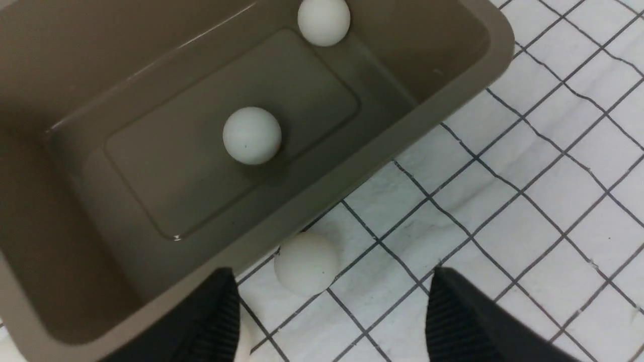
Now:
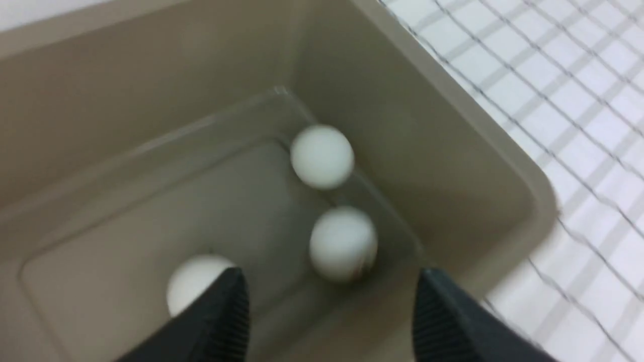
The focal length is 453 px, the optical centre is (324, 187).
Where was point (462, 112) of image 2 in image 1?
out of view
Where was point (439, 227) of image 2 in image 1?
[426, 81]
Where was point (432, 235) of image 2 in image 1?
[423, 90]
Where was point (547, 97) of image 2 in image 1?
out of view
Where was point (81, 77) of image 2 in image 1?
out of view
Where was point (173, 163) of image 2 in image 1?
[211, 49]
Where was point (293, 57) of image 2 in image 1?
out of view
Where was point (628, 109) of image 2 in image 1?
out of view
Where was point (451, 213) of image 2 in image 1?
[431, 65]
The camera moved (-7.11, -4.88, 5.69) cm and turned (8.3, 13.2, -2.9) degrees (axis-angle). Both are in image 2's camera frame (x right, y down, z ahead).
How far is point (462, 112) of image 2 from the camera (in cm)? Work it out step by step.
Match in image 1: out of view, so can't triangulate
Depth by eye ≈ 23.4 cm
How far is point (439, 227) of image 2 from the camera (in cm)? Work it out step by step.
Match in image 1: (426, 81)
Lens distortion: small
With the camera's turn undone = (426, 81) rotated by (-8.3, -13.2, 2.9) degrees = (322, 153)
Shift in x = 322 − 439 = -117 px
Pixels from centre = 322 − 324 = -2 px
Depth = (focal length × move right − pixels from centre × move ahead) / shift = (453 × (-7.11) − (-2) × 5.69) / (-117) = (-3220.83 − (-11.38)) / (-117) = -3209.45 / (-117) = 27.4 cm
